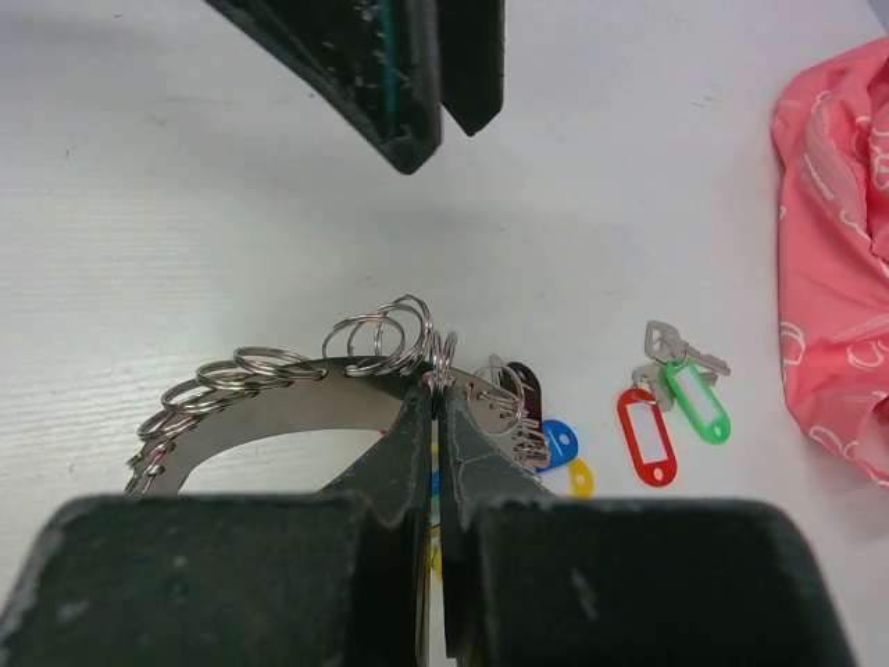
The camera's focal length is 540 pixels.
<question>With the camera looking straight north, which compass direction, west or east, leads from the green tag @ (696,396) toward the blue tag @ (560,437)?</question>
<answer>west</answer>
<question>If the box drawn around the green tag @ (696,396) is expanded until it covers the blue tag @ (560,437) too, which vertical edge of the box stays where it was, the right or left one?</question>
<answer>right</answer>
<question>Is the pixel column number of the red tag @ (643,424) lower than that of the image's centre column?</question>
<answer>no</answer>
